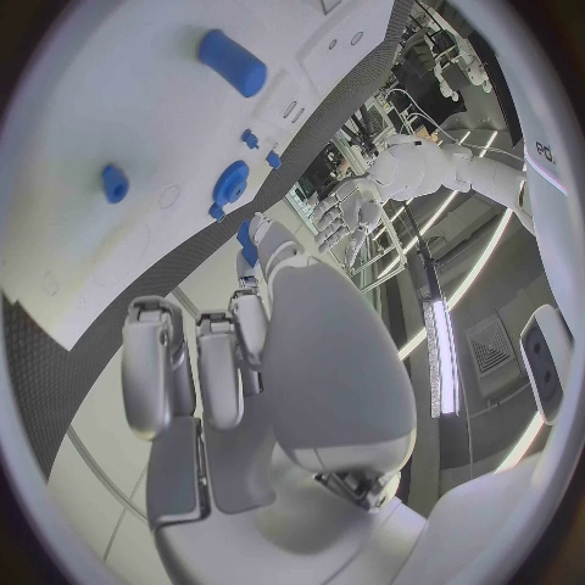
### How far does the camera sit from the spot at pixel (267, 184)?
39.9 cm

### depth check: the gear seen at (229, 185) beyond the spot at pixel (394, 305)?
No

### Straight-line distance, the spot at pixel (408, 289) to the gear seen at (229, 185)?
313.5 cm

### How far from the camera would you say the spot at pixel (196, 143) is?
11.0 cm

